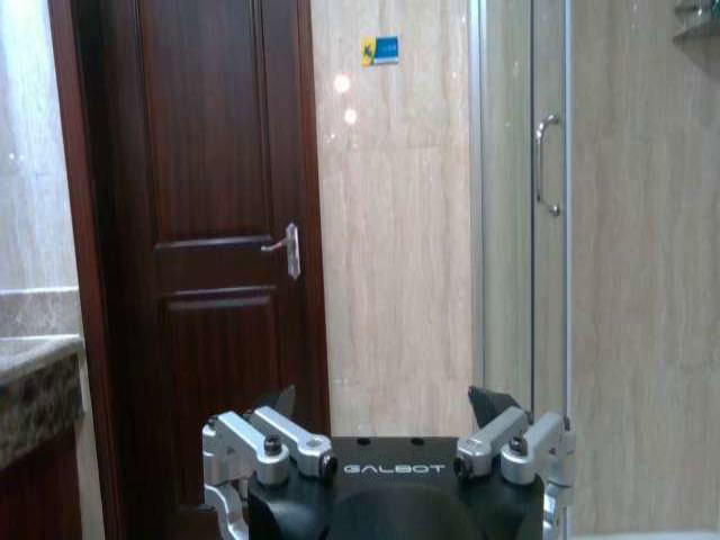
Prompt: In this photo, does the surface at <411, 295> lie less than 9.8 ft from the point the shot was taken from? (yes/no)
Response: yes

Prompt: How much is the distance from the surface at <188, 480> to the surface at <365, 122>?
Response: 4.0 ft

Prompt: Which object, the surface at <188, 480> or the surface at <14, 360>, has more distance to the camera?
Response: the surface at <188, 480>

Prompt: Camera-to-surface at <699, 159> range?
Response: 4.1 ft

Prompt: Depth estimate for the surface at <365, 122>, please.
Response: 4.1 ft

Prompt: Less than 2 ft between the lens and the surface at <372, 65>? (yes/no)
Response: no

